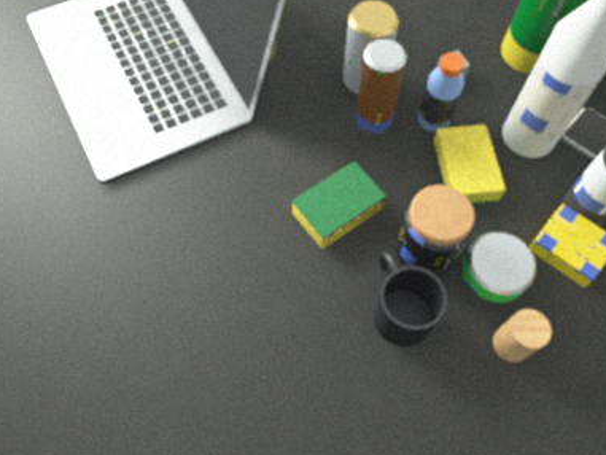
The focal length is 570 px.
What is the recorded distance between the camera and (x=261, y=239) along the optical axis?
0.741 m

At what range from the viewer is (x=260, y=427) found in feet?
2.083

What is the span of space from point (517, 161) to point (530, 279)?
7.82 inches

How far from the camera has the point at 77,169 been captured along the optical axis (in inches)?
31.06

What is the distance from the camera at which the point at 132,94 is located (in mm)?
832

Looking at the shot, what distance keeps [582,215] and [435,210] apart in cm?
23.5

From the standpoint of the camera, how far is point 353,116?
83.1cm

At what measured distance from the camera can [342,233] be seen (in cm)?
73.5

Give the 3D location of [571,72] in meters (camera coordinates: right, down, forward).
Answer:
(0.312, -0.179, 0.652)

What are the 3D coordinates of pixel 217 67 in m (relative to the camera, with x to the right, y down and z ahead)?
(-0.127, -0.237, 0.856)

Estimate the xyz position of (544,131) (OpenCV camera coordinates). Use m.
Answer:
(0.322, -0.127, 0.747)

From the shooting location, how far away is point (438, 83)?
74.5 centimetres

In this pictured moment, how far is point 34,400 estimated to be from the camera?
2.130 ft

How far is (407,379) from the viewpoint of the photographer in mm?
659
